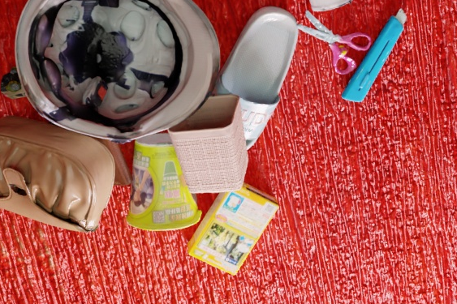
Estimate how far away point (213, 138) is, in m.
0.990
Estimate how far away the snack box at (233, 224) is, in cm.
116.7
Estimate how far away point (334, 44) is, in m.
1.083
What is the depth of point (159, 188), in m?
1.036
